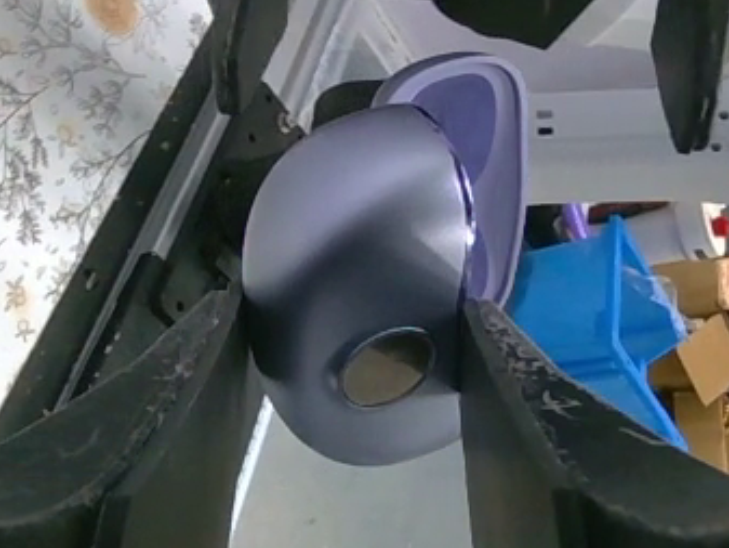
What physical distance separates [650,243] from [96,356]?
72.1 cm

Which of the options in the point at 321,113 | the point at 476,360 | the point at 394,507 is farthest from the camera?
the point at 394,507

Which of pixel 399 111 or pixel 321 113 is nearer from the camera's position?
pixel 399 111

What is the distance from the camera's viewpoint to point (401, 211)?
0.125 metres

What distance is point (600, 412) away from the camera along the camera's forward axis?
0.096 metres

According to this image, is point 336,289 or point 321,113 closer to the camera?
point 336,289

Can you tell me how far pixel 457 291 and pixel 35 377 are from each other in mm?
372

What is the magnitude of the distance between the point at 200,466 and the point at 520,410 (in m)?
0.035

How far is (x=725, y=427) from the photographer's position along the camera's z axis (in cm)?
360.0

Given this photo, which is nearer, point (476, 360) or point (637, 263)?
point (476, 360)

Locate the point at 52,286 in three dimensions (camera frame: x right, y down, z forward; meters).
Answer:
(-0.157, 0.006, 0.472)

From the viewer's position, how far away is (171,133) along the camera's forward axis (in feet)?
1.863

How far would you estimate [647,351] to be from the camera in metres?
1.011

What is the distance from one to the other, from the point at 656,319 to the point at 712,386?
2500mm

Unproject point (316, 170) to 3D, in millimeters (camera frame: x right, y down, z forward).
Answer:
(-6, -14, 127)

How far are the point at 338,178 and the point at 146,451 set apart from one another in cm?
5.2

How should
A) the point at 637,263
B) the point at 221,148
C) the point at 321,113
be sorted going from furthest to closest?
the point at 637,263 > the point at 221,148 > the point at 321,113

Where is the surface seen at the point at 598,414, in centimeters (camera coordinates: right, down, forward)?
(2.4, 1.4, 9.6)

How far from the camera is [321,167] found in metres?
0.127

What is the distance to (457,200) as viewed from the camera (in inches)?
4.95

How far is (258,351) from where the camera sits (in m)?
0.138

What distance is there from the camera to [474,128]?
0.152 metres

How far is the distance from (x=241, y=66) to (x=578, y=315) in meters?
0.733
